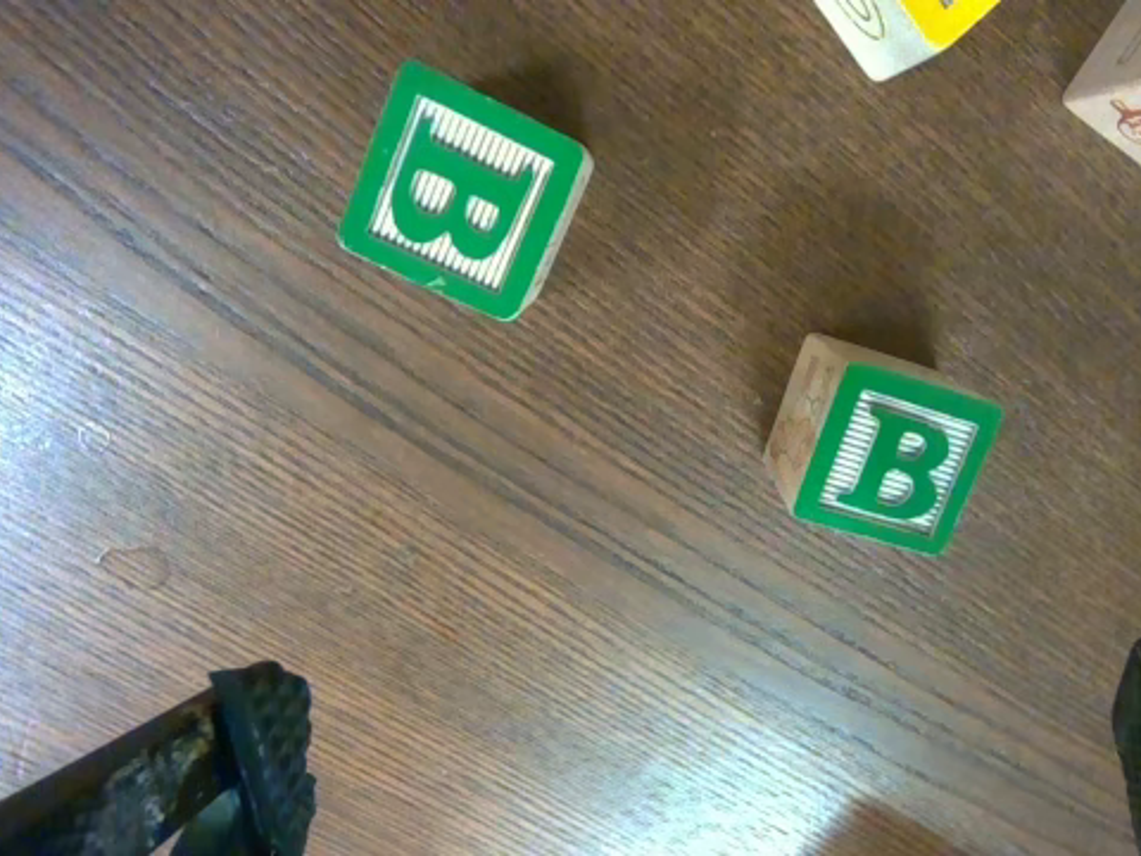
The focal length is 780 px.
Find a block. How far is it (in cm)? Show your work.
Position in the image: (474, 177)
Endpoints: (370, 152), (561, 238)
Apparent span = √((561 − 370)² + (238 − 152)²) = 209 px
True span ≈ 3.2 cm
Distance = focal length × true span ÷ apparent span = 780 × 3.2 ÷ 209 = 11.9 cm
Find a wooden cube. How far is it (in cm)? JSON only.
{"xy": [894, 34], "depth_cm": 12.7}
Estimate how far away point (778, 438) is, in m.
0.157
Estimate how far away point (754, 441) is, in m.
0.165
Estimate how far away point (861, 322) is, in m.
0.159
